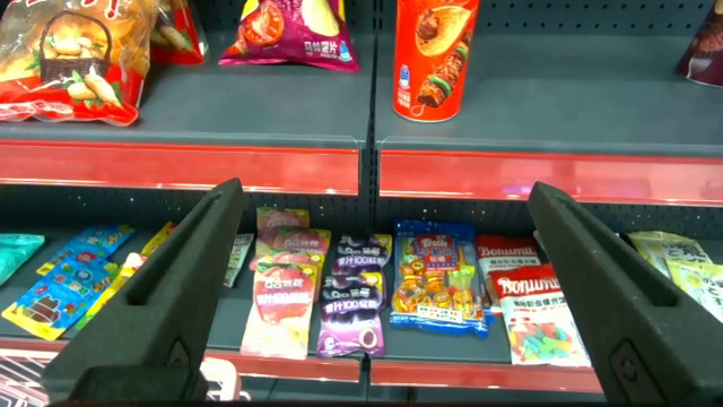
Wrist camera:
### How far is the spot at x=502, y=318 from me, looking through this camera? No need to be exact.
63 centimeters

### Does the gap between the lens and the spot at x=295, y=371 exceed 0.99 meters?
nope

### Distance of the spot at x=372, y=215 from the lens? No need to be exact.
76 centimeters

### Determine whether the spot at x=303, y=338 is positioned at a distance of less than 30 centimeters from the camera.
nope

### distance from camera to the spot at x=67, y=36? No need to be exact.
34 centimeters

